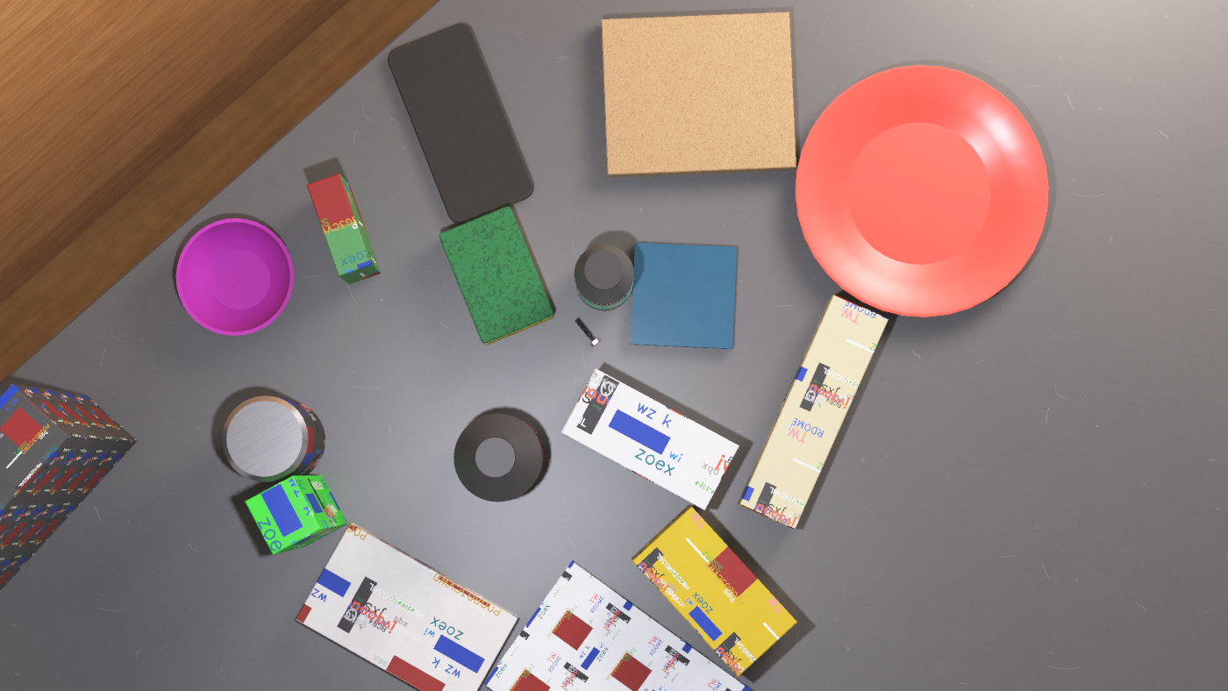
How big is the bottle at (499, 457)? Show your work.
Actual size: about 7.0 cm
Edges: (453, 457), (545, 457)
Size in pixels = 545 - 453 = 92 px
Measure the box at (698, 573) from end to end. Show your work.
Actual size: about 12.4 cm
Edges: (659, 531), (767, 649)
Size in pixels = sqrt((767 - 659)^2 + (649 - 531)^2) = 160 px
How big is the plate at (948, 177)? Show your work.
Actual size: about 20.4 cm
Edges: (809, 247), (1034, 134)
Size in pixels = sqrt((1034 - 809)^2 + (247 - 134)^2) = 252 px
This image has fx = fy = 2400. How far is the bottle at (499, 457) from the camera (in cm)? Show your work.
Depth = focal length * actual size / size in pixels = 2400 * 7.0 / 92 = 182.6 cm
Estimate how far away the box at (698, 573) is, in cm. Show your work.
Depth = focal length * actual size / size in pixels = 2400 * 12.4 / 160 = 186.0 cm
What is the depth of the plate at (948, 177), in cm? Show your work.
Depth = focal length * actual size / size in pixels = 2400 * 20.4 / 252 = 194.3 cm
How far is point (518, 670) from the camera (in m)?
1.917
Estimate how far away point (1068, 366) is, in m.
1.960
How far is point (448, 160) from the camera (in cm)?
195.9
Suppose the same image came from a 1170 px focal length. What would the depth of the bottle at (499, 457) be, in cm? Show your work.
Depth = focal length * actual size / size in pixels = 1170 * 7.0 / 92 = 89.0 cm
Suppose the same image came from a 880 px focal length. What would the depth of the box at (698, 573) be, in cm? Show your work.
Depth = focal length * actual size / size in pixels = 880 * 12.4 / 160 = 68.2 cm
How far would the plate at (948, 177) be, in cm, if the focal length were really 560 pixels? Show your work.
Depth = focal length * actual size / size in pixels = 560 * 20.4 / 252 = 45.3 cm
